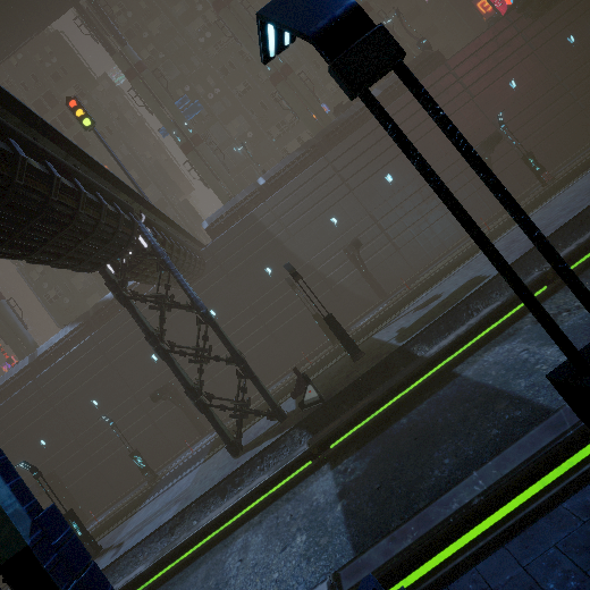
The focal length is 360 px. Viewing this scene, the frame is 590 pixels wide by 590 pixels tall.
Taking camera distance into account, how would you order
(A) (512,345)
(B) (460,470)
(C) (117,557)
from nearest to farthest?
(B) (460,470)
(A) (512,345)
(C) (117,557)

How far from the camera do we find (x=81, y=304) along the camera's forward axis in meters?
39.2

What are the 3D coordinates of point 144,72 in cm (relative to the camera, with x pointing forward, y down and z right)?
(3404, -2120, -1439)

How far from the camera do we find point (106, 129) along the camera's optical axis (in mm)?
40887

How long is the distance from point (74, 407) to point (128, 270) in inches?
697

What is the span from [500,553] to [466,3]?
52851 millimetres

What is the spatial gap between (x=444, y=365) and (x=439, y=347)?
0.62m

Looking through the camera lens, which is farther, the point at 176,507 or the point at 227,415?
the point at 227,415

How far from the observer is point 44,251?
38.0 feet

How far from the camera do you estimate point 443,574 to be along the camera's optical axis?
5.74 meters

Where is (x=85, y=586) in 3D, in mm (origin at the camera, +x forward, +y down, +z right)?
(3047, 2584, -1861)

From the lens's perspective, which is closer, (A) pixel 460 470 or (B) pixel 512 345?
(A) pixel 460 470

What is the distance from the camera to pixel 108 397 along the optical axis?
94.0ft

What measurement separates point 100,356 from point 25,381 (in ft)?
23.0

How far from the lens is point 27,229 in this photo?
979 centimetres

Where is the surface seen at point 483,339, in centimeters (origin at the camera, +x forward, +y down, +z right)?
(1262, 152, 628)

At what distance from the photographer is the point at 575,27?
3076cm

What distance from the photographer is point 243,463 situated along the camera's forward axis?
1426cm

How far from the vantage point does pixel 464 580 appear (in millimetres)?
4397

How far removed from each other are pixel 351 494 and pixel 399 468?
1512 mm

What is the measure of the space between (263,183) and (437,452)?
25694 millimetres

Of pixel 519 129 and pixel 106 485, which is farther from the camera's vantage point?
pixel 519 129

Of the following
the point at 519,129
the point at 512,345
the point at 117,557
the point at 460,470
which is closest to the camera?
the point at 460,470
